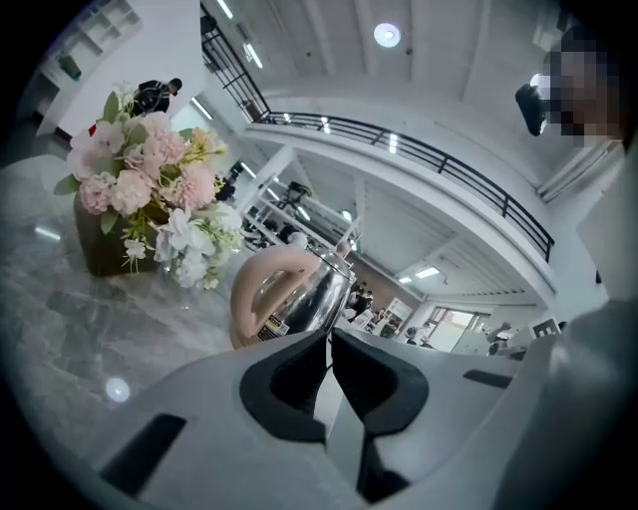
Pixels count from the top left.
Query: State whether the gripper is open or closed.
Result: Closed, or very nearly so
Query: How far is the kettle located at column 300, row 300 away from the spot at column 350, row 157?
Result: 2.59 meters
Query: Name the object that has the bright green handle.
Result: None is seen; the kettle's handle is pinkish-beige
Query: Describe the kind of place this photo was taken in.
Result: A large indoor space with an upper balcony
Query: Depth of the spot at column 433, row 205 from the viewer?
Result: 1.70 meters
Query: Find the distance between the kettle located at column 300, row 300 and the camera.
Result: 0.20 meters
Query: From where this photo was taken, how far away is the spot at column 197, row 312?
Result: 0.18 meters
